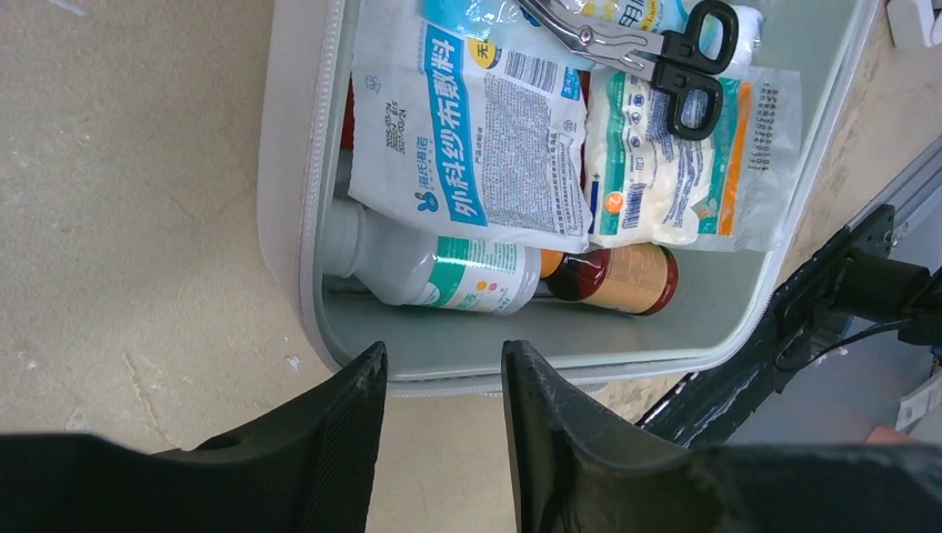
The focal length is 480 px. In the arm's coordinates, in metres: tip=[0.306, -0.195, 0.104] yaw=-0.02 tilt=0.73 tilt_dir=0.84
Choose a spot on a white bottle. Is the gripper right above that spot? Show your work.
White bottle: at (420, 269)
Going straight down, the gripper lands at: (398, 304)
Offset right in the image ≈ 0.007 m
Offset up in the image ≈ 0.014 m
Image right, in the arm's axes = (cos(yaw), sin(yaw)) = (cos(-0.02), sin(-0.02)) = (1.000, -0.020)
Image up, in the arm's axes = (-sin(yaw), cos(yaw)) = (0.020, 1.000)
Move = offset right · image right + offset up · image up = 0.007 · (1.000, -0.020) + 0.014 · (0.020, 1.000) = (0.007, 0.014) m
New position = tip + move = (0.306, -0.195) + (0.007, 0.014) = (0.313, -0.181) m
Distance to move = √(0.007² + 0.014²) = 0.016 m
Lined up (within 0.02 m)? 0.016 < 0.02, so yes
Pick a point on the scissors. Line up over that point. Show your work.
Scissors: at (610, 43)
Going straight down, the gripper lands at: (398, 304)
Offset right in the image ≈ 0.098 m
Offset up in the image ≈ 0.100 m
Image right, in the arm's axes = (cos(yaw), sin(yaw)) = (cos(-0.02), sin(-0.02)) = (1.000, -0.020)
Image up, in the arm's axes = (-sin(yaw), cos(yaw)) = (0.020, 1.000)
Move = offset right · image right + offset up · image up = 0.098 · (1.000, -0.020) + 0.100 · (0.020, 1.000) = (0.100, 0.098) m
New position = tip + move = (0.306, -0.195) + (0.100, 0.098) = (0.406, -0.097) m
Distance to move = √(0.100² + 0.098²) = 0.140 m
Lined up before the move (within 0.02 m)? 0.140 ≥ 0.02, so no
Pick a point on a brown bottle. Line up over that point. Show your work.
Brown bottle: at (622, 278)
Going straight down, the gripper lands at: (398, 304)
Offset right in the image ≈ 0.119 m
Offset up in the image ≈ -0.008 m, after correcting for the viewing angle (in raw pixels, the point is above the landing spot)
Image right, in the arm's axes = (cos(yaw), sin(yaw)) = (cos(-0.02), sin(-0.02)) = (1.000, -0.020)
Image up, in the arm's axes = (-sin(yaw), cos(yaw)) = (0.020, 1.000)
Move = offset right · image right + offset up · image up = 0.119 · (1.000, -0.020) + (-0.008) · (0.020, 1.000) = (0.119, -0.010) m
New position = tip + move = (0.306, -0.195) + (0.119, -0.010) = (0.425, -0.205) m
Distance to move = √(0.119² + (-0.010)²) = 0.119 m
Lined up before the move (within 0.02 m)? 0.119 ≥ 0.02, so no
